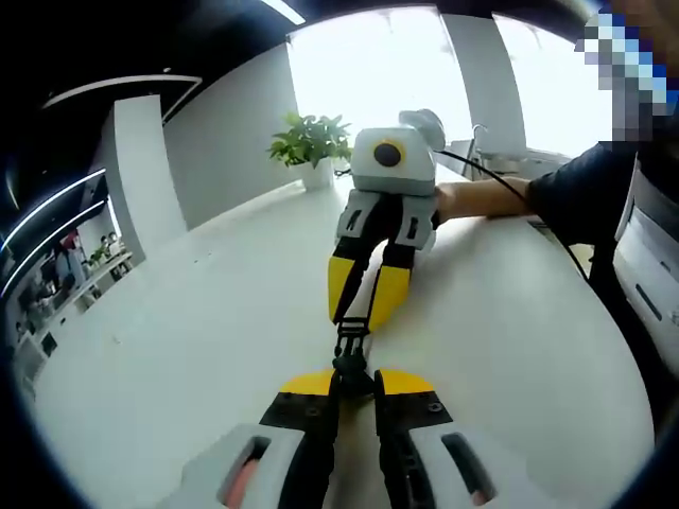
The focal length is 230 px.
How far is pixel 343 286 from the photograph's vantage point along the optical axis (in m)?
0.161

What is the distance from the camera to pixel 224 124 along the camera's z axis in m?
2.094

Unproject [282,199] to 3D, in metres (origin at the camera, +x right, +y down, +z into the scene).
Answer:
(-0.260, -0.265, 0.831)

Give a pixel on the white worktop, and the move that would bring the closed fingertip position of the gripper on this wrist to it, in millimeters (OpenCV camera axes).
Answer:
[191,350], offset (-148, 29, 42)

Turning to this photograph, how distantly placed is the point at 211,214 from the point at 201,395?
331.5 centimetres

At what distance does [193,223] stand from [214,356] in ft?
11.849

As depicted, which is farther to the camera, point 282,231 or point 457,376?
point 282,231

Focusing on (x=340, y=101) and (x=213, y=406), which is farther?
(x=340, y=101)

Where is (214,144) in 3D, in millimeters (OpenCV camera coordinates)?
(-1753, -1600, 2234)

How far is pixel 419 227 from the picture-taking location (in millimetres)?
174

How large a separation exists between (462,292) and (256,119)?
281.5cm

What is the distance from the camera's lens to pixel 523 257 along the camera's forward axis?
0.669 feet

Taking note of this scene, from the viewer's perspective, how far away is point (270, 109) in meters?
1.977

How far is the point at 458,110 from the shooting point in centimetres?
162.5

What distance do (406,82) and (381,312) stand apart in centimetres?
242.5

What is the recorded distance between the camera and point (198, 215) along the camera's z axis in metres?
2.764

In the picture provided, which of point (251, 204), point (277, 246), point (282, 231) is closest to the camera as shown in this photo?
point (277, 246)

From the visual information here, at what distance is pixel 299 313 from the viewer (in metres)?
0.197
